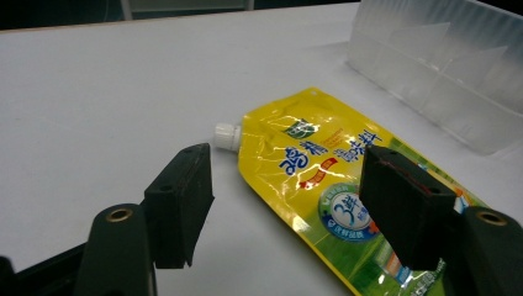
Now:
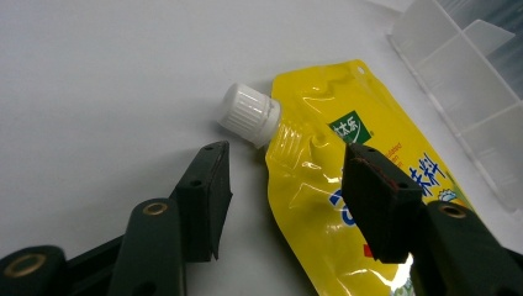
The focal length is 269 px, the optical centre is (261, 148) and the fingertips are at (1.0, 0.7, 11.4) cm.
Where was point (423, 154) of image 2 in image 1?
[363, 130]
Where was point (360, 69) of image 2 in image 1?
[313, 92]
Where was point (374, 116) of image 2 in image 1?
[320, 118]
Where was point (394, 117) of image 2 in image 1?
[335, 115]
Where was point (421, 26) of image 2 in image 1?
[360, 48]
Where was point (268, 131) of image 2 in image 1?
[235, 142]
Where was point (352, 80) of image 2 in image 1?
[304, 101]
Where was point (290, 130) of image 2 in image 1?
[249, 139]
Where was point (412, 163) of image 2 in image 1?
[352, 137]
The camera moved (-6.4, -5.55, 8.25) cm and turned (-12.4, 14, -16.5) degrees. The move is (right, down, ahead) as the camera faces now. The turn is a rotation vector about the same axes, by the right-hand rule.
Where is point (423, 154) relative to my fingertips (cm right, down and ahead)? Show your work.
Match in image 1: (363, 130)
Lens distortion: small
Without the rotation = (363, 130) rotated by (12.4, -14, 16.5) degrees = (304, 93)
Parallax in x = 304 - 423 = -119 px
Pixels from centre = 304 - 261 = 43 px
Depth = (focal length · move right - pixels from centre · move ahead) / parallax = (269 · (-6.4) - 43 · 8.25) / (-119) = (-1721.6 - 354.75) / (-119) = -2076.35 / (-119) = 17.4 cm
Right of the camera = (x - centre x) · depth / focal length = (423 - 261) · 17.4 / 269 = 10.5 cm
Down from the camera = (y - centre y) · depth / focal length = (154 - 148) · 17.4 / 269 = 0.4 cm
Offset = (right, down, depth) - fingertips = (10.5, 0.4, 17.4) - (1.0, 0.7, 11.4) = (9.5, -0.3, 6.0) cm
Would the fingertips close on that exact spot? no
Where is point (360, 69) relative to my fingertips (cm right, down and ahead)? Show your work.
Match in image 1: (313, 92)
Lens distortion: small
Without the rotation = (313, 92) rotated by (12.4, -14, 16.5) degrees = (271, 39)
Parallax in x = 271 - 360 = -89 px
Pixels from centre = 271 - 261 = 10 px
Depth = (focal length · move right - pixels from centre · move ahead) / parallax = (269 · (-6.4) - 10 · 8.25) / (-89) = (-1721.6 - 82.5) / (-89) = -1804.1 / (-89) = 20.3 cm
Right of the camera = (x - centre x) · depth / focal length = (360 - 261) · 20.3 / 269 = 7.5 cm
Down from the camera = (y - centre y) · depth / focal length = (69 - 148) · 20.3 / 269 = -6.0 cm
Offset = (right, down, depth) - fingertips = (7.5, -6.0, 20.3) - (1.0, 0.7, 11.4) = (6.5, -6.7, 8.9) cm
Would the fingertips close on that exact spot? no
